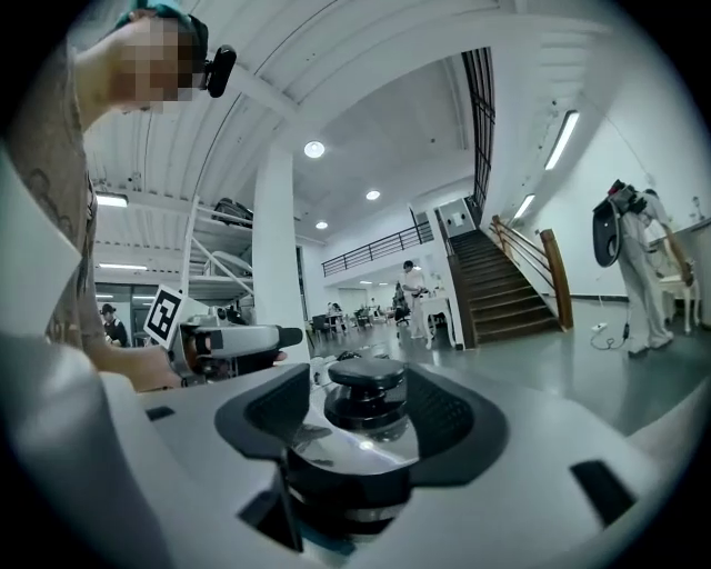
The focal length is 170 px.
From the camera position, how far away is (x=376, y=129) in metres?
3.839

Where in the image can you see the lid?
(357, 445)

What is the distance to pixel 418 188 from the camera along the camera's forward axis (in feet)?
19.195

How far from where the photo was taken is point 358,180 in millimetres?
5664

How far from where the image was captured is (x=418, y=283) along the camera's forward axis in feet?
10.258

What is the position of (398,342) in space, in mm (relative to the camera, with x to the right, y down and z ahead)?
(852, 1222, 3133)

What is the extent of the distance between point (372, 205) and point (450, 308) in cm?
585.6

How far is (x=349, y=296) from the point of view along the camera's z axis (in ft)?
23.217

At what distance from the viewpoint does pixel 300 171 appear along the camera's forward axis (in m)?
4.796

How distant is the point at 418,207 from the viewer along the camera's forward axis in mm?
6396

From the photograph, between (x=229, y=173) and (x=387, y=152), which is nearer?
(x=229, y=173)

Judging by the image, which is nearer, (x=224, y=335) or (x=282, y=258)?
(x=224, y=335)

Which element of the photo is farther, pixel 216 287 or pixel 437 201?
pixel 437 201

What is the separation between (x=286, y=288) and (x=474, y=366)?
77.13 inches

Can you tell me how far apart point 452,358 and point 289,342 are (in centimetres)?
222.9

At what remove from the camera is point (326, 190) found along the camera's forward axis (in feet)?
19.093

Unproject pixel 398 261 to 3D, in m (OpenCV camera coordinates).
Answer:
(1.667, -0.748, 6.312)

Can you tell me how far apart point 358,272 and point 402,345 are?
4.502 meters
